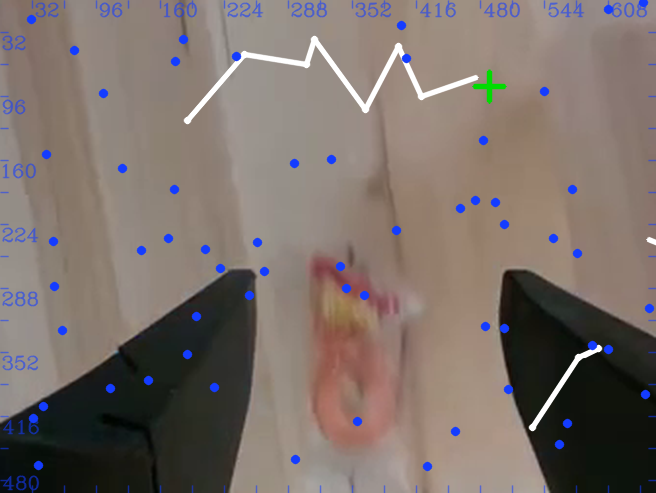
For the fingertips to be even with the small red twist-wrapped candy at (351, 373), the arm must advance 47 mm.
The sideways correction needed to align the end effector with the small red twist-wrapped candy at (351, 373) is 6 mm left.
